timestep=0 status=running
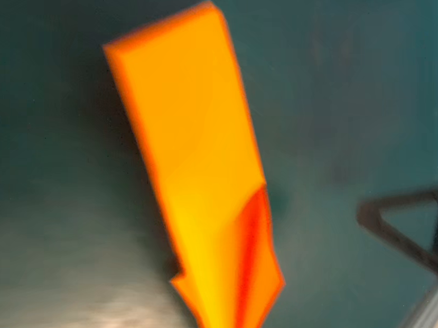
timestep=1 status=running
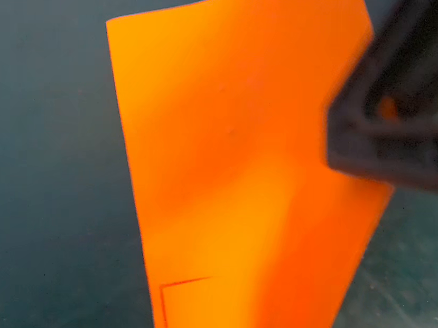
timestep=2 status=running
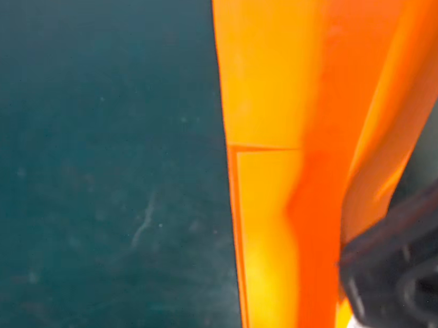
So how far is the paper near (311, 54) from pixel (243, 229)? approx. 5cm
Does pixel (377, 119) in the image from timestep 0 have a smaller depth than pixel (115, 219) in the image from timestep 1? no
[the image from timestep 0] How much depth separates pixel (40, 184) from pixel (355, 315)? approx. 17cm
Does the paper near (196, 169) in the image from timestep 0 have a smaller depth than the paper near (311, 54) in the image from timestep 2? no
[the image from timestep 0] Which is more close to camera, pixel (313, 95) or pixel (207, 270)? pixel (207, 270)
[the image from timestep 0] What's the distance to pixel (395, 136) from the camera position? approx. 39cm
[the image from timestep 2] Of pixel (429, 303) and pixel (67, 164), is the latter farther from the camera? yes
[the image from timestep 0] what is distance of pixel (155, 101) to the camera approx. 16cm
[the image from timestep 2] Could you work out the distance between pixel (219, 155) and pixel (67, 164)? approx. 4cm
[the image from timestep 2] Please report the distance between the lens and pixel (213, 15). approx. 10cm
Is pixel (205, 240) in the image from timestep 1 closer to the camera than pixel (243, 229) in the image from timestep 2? no
